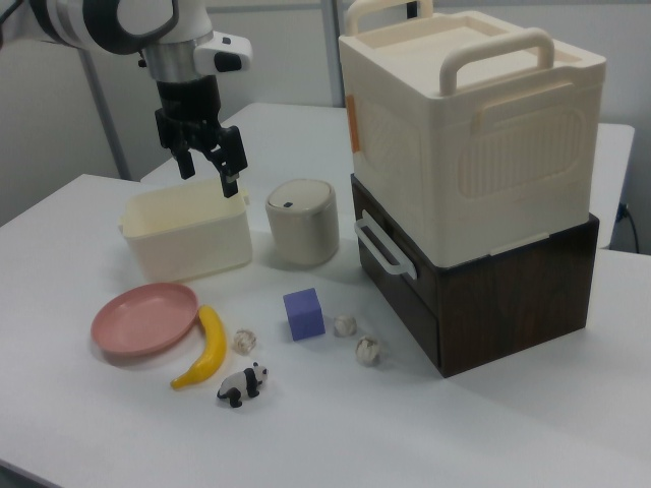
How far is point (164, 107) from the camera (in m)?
0.788
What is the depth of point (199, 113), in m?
0.780
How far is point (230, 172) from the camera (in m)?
0.805
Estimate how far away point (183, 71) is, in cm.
73.9
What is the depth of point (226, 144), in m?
0.784
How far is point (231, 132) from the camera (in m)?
0.787
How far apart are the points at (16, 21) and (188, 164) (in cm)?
29.2
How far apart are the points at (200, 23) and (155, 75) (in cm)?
8.5
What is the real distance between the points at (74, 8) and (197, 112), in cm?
19.4
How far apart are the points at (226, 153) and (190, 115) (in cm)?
6.4
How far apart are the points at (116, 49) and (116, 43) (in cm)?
0.9
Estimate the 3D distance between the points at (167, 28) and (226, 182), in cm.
21.9
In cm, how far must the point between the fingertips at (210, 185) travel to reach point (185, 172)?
4.6
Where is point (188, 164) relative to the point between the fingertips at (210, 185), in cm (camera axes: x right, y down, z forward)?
-3.4, -3.2, 1.4
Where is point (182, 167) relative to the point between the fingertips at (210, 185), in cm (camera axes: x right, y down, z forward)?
-4.1, -2.7, 0.7
